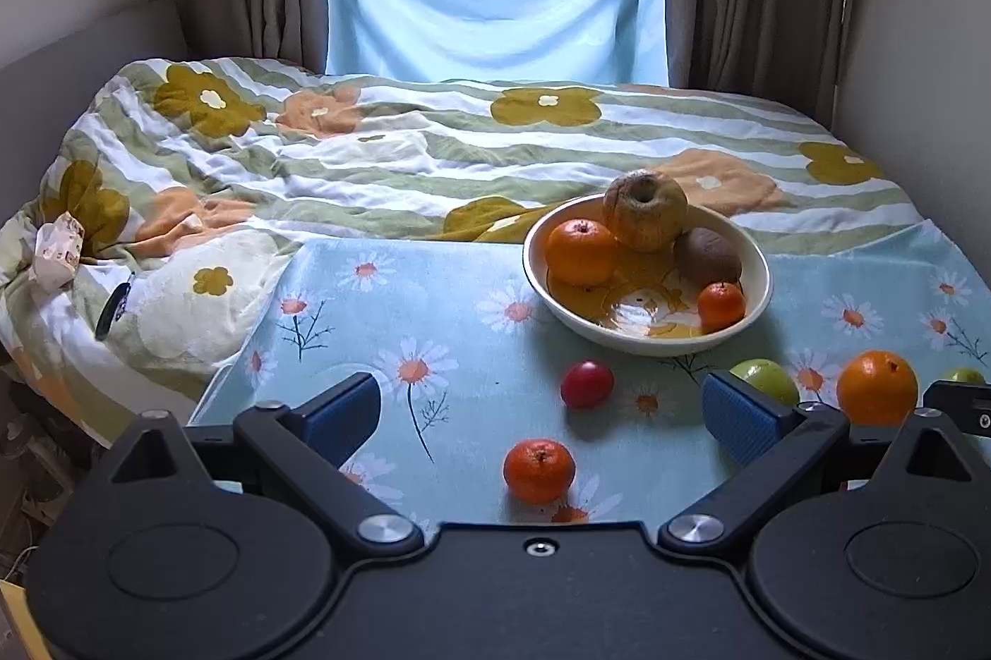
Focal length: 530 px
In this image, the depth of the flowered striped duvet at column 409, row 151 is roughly forty-one inches.
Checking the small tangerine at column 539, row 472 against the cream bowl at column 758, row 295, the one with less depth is the small tangerine.
